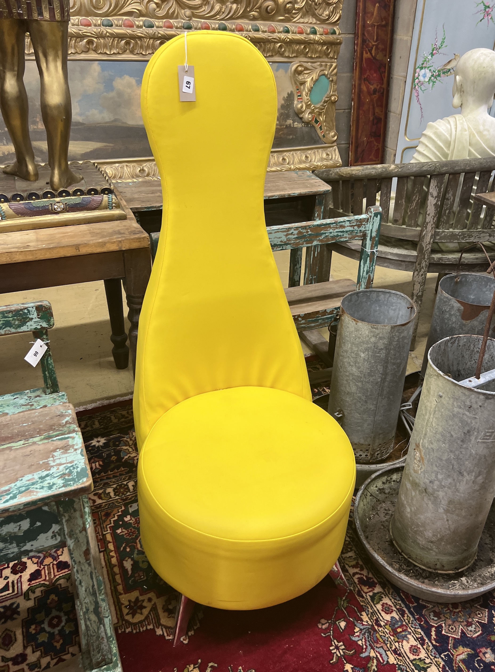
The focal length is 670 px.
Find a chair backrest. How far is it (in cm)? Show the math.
Position in the image: (211, 232)
Endpoints: (211, 390), (214, 31)
Apparent span = sqrt((214 - 211)^2 + (390 - 31)^2) = 359 px
Real span: about 76.1 cm
Distance from the camera = focal length * real span / apparent span = 670 * 76.1 / 359 = 142.0 cm
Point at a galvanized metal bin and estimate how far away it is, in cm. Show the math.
Position in the image: (371, 368)
Endpoints: (363, 461), (378, 290)
Apparent span = sqrt((378 - 363)^2 + (461 - 290)^2) = 172 px
Real span: about 43.8 cm
Distance from the camera = focal length * real span / apparent span = 670 * 43.8 / 172 = 170.6 cm
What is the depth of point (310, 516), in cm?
124.9
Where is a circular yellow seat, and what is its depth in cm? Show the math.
Position in the image: (245, 496)
Endpoints: (192, 599), (297, 397)
Apparent span = sqrt((297 - 192)^2 + (599 - 397)^2) = 228 px
Real span: about 43.7 cm
Distance from the camera = focal length * real span / apparent span = 670 * 43.7 / 228 = 128.4 cm
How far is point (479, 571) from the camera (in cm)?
148.8
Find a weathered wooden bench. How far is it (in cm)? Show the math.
Position in the image: (323, 292)
Endpoints: (152, 258), (378, 240)
Apparent span = sqrt((378 - 152)^2 + (258 - 240)^2) = 227 px
Real span: about 64.9 cm
Distance from the camera = focal length * real span / apparent span = 670 * 64.9 / 227 = 191.6 cm
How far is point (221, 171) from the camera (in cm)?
138.9
